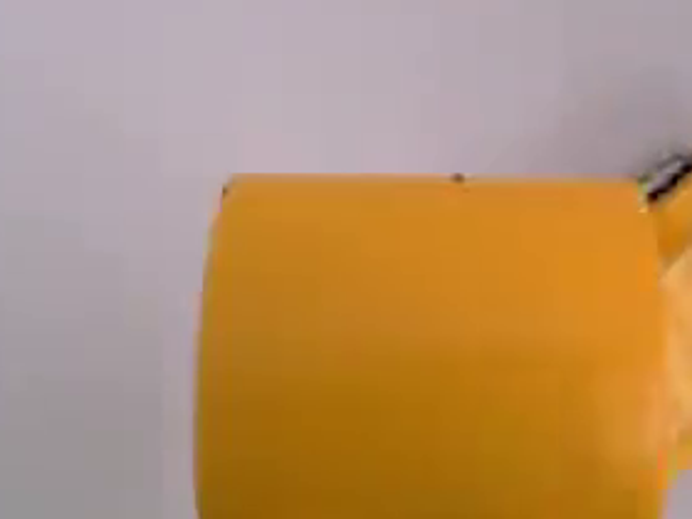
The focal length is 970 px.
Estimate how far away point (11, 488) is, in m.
0.233
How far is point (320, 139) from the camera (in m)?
0.257
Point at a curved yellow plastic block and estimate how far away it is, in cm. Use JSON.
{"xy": [431, 357], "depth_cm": 6.8}
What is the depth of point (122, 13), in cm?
24.6
